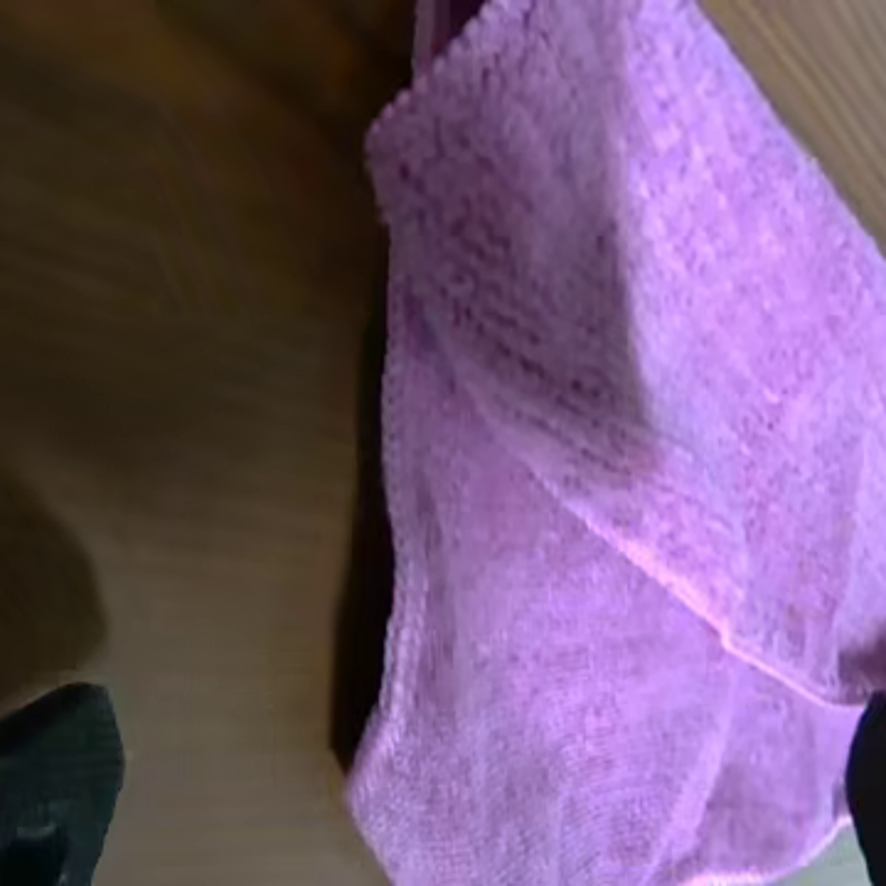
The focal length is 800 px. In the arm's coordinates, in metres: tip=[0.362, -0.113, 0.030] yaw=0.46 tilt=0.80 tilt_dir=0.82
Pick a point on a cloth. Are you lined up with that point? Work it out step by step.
Cloth: at (675, 466)
Where the gripper would land, going straight down: (283, 620)
Offset right in the picture ≈ 0.072 m
Offset up in the picture ≈ 0.018 m
Picture right, in the arm's axes = (cos(yaw), sin(yaw)) = (cos(0.46), sin(0.46)) = (0.896, 0.444)
Picture up, in the arm's axes = (-sin(yaw), cos(yaw)) = (-0.444, 0.896)
Move = offset right * picture right + offset up * picture up = 0.072 * (0.896, 0.444) + 0.018 * (-0.444, 0.896) = (0.057, 0.048) m
Goal = tip + move = (0.362, -0.113) + (0.057, 0.048) = (0.419, -0.065) m
Length of the move = sqrt(0.057^2 + 0.048^2) = 0.075 m
Lined up (within 0.02 m)? 0.075 >= 0.02, so no
